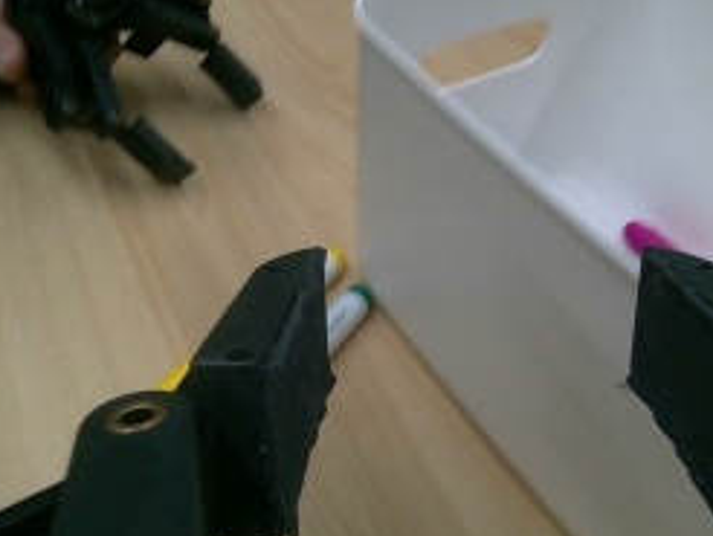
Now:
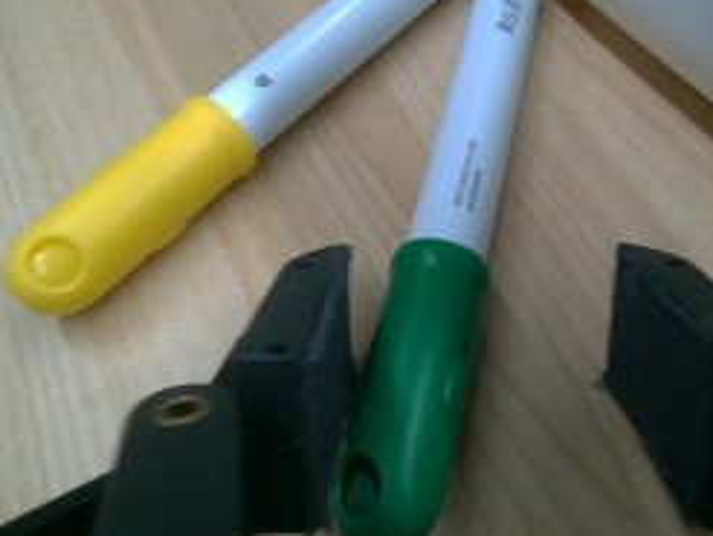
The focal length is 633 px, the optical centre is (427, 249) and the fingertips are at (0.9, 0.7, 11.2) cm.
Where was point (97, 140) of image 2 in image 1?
[139, 368]
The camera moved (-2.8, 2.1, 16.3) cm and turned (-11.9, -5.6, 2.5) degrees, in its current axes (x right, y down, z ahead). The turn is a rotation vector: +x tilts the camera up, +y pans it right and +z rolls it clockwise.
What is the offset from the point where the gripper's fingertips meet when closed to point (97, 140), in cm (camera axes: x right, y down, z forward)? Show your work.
In image 1: (139, 368)
Lens distortion: small
With the camera's turn undone = (139, 368) rotated by (11.9, 5.6, -2.5) degrees = (218, 244)
Parallax in x = 218 - 97 = 121 px
Pixels from centre = 218 - 427 = -209 px
Depth = (focal length * move right - pixels from centre * move ahead) / parallax = (633 * (-2.8) - (-209) * 16.3) / 121 = (-1772.4 - (-3406.7)) / 121 = 1634.3 / 121 = 13.5 cm
Right of the camera = (x - centre x) * depth / focal length = (97 - 427) * 13.5 / 633 = -7.0 cm
Down from the camera = (y - centre y) * depth / focal length = (140 - 249) * 13.5 / 633 = -2.3 cm
From the fingertips = (right, down, depth) - fingertips = (-7.0, -2.3, 13.5) - (0.9, 0.7, 11.2) = (-7.9, -3.0, 2.3) cm
Between the fingers? no
